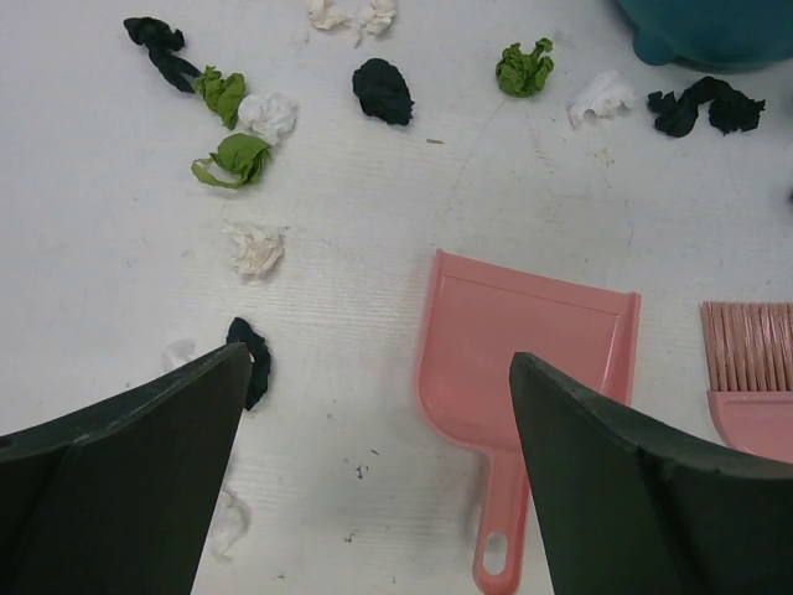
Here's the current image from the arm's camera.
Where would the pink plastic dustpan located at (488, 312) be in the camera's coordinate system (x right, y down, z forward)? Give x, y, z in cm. (6.6, 0.7, 33.9)
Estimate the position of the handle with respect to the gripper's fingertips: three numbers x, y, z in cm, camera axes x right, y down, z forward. (7.2, 10.5, 14.1)
